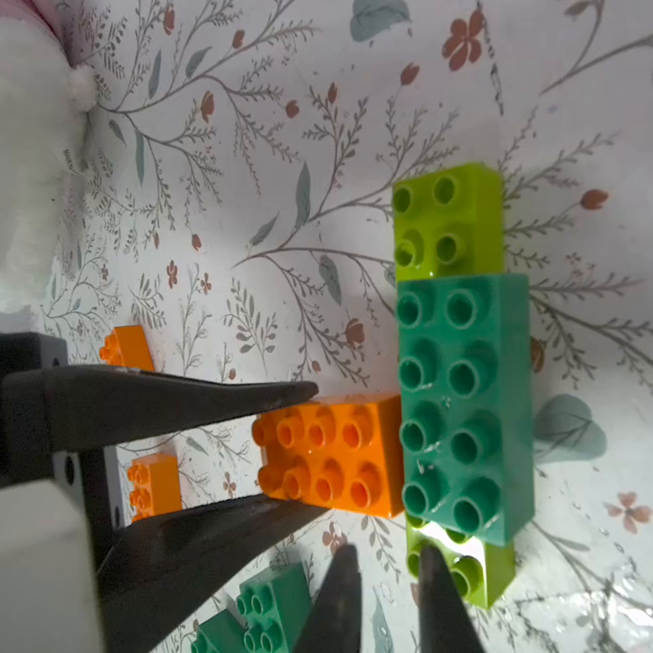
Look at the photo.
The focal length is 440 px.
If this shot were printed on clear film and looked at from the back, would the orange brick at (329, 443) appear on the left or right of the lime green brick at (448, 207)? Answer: Right
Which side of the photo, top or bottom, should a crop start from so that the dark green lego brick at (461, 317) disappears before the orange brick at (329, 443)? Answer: Top
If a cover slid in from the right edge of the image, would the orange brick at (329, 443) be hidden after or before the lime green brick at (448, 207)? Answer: After
